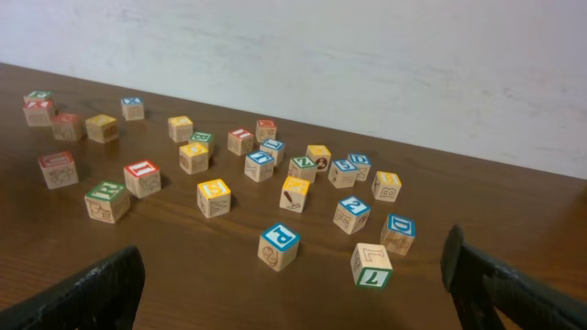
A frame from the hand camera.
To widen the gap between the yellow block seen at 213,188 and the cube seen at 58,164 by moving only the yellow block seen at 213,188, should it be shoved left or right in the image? right
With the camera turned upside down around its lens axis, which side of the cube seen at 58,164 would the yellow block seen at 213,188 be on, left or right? left
